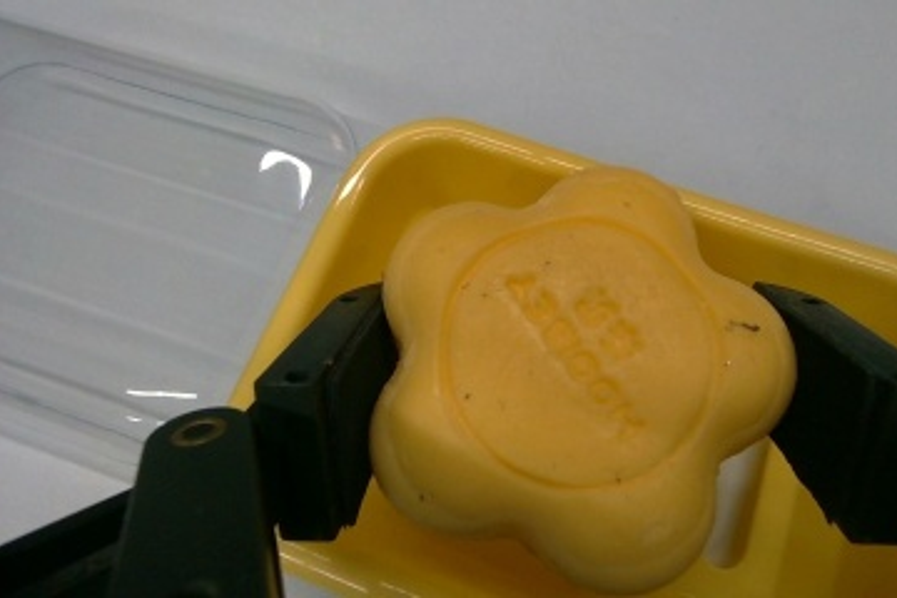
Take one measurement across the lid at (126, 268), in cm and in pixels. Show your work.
Actual size ≈ 11.6 cm
Opposite edges: (73, 465), (180, 71)
Size in the image = √((180 − 73)² + (465 − 71)²) = 408 px
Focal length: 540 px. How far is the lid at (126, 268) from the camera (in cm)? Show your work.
Distance = focal length × actual size / size in the image = 540 × 11.6 / 408 = 15.4 cm
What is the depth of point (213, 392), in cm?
13.6
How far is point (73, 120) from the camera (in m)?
0.161
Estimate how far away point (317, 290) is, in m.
0.106
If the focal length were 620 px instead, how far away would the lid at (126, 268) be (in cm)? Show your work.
Distance = focal length × actual size / size in the image = 620 × 11.6 / 408 = 17.6 cm
